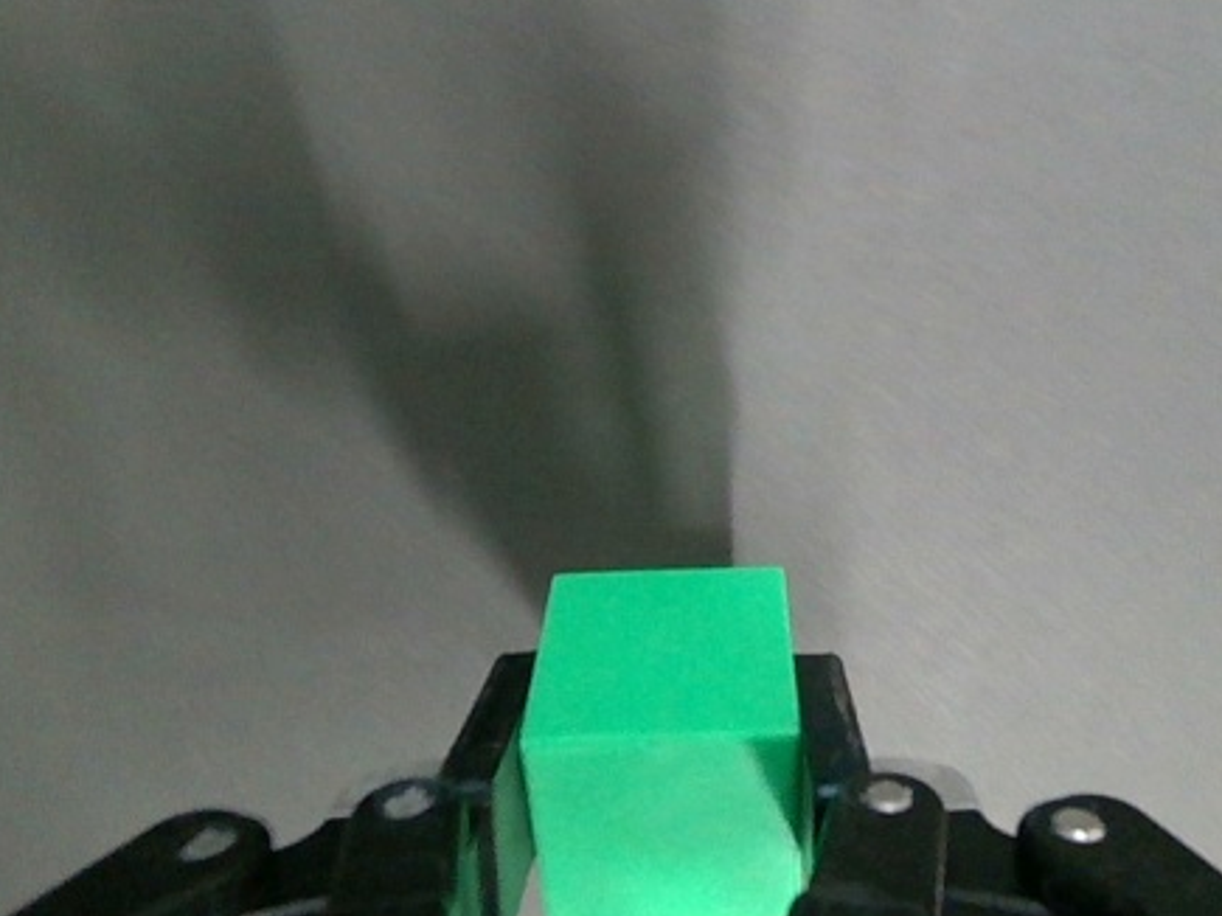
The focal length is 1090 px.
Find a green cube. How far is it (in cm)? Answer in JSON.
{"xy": [661, 751], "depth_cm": 13.4}
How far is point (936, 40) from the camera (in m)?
0.149
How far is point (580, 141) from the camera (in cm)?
14.9
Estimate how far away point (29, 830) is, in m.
0.189
